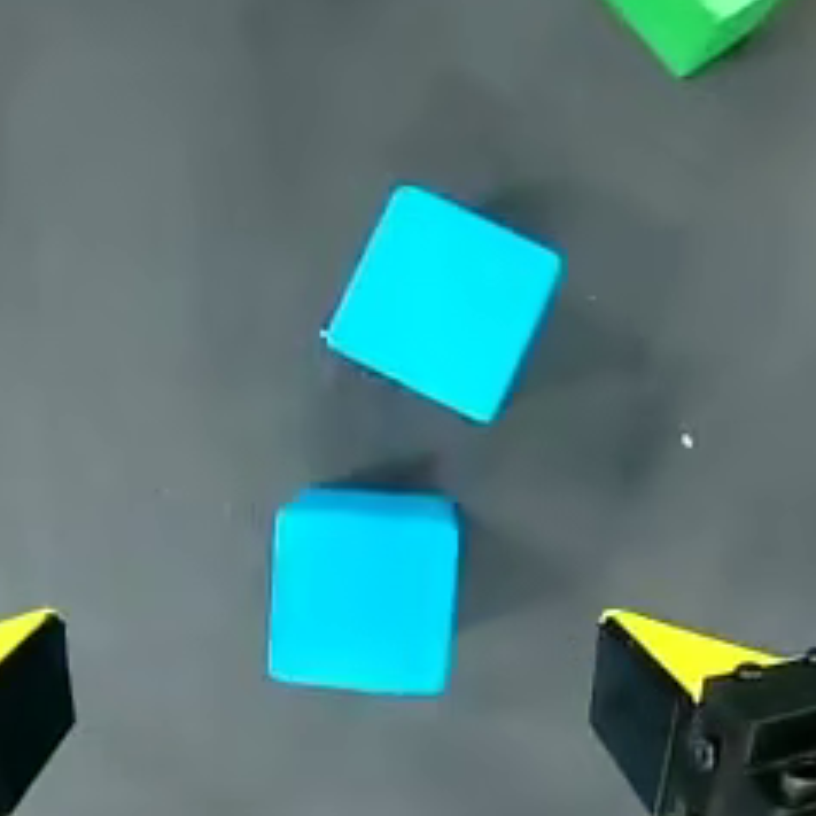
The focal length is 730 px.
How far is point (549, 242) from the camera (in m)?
0.143
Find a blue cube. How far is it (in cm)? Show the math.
Location: (363, 587)
Edge pixels: (274, 587), (456, 596)
Span in the image = sqrt((456 - 274)^2 + (596 - 587)^2) = 182 px
Physical span ≈ 3.0 cm
Depth = focal length * physical span / span in the image = 730 * 3.0 / 182 = 12.0 cm
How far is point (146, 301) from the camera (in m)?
0.152
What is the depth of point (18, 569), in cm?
15.4
